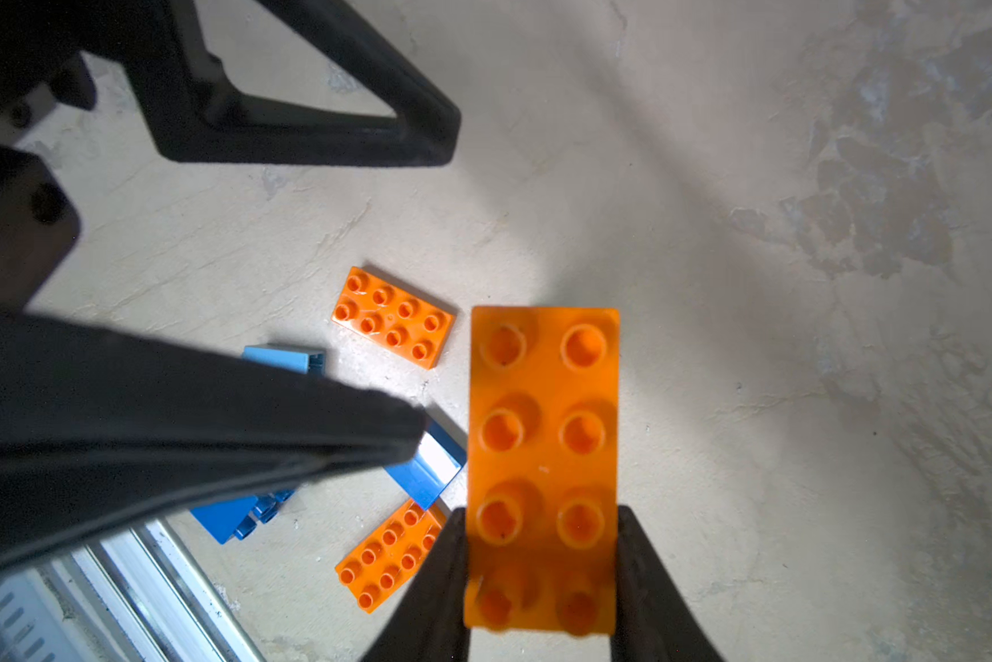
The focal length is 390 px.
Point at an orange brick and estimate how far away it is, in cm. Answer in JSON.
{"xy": [543, 353], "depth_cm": 8.6}
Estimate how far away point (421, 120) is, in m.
0.102
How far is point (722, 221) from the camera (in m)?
0.215
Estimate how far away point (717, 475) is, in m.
0.216
